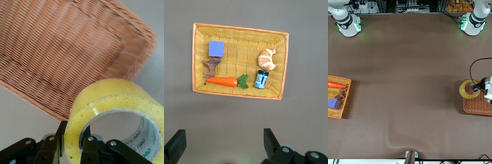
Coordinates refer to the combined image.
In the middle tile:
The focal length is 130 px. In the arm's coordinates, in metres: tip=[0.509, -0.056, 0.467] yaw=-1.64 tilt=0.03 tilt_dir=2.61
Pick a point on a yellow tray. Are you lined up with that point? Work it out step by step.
Yellow tray: at (197, 61)
Spot straight below the gripper: (231, 82)
Gap right in the image: about -0.145 m
Gap up in the image: about 0.092 m
Image right, in the arm's axes = (cos(yaw), sin(yaw)) = (cos(-1.64), sin(-1.64)) = (-0.069, -0.998)
Image up, in the arm's axes = (-sin(yaw), cos(yaw)) = (0.998, -0.069)
Move = gap right * image right + gap up * image up = -0.145 * (-0.069, -0.998) + 0.092 * (0.998, -0.069) = (0.102, 0.138) m
Goal = tip + move = (0.509, -0.056) + (0.102, 0.138) = (0.611, 0.082) m
Distance to move = sqrt(0.102^2 + 0.138^2) = 0.172 m
Lined up (within 0.02 m)? 0.172 >= 0.02, so no
